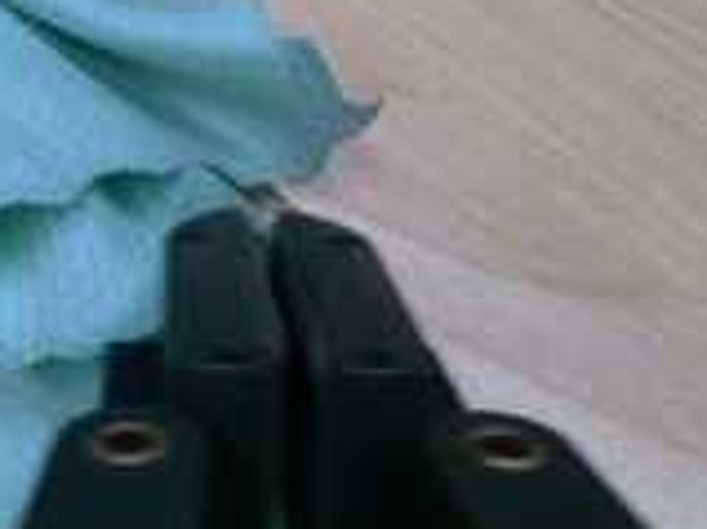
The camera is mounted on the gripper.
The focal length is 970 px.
Check: the spot at pixel (x=100, y=60) nearer than 20 cm to camera?
A. Yes B. No
-> A
Check: the spot at pixel (x=571, y=375) nearer than 6 cm to camera?
A. No B. Yes
-> A
Check: the spot at pixel (x=175, y=60) nearer than 30 cm to camera?
A. Yes B. No
-> A
Check: the spot at pixel (x=389, y=162) nearer than 6.9 cm to camera?
A. No B. Yes
-> A
Check: the spot at pixel (x=104, y=126) nearer than 5.9 cm to camera?
A. No B. Yes
-> A
Check: the spot at pixel (x=286, y=260) nearer than 6.1 cm to camera?
A. No B. Yes
-> A
What's the depth to the spot at pixel (x=117, y=331)?
A. 11.5 cm B. 23.6 cm
-> A
Not the pixel distance, the real one: how far is the spot at pixel (x=104, y=126) from the spot at pixel (x=286, y=260)?
A. 16.0 cm B. 5.1 cm C. 9.0 cm
-> B
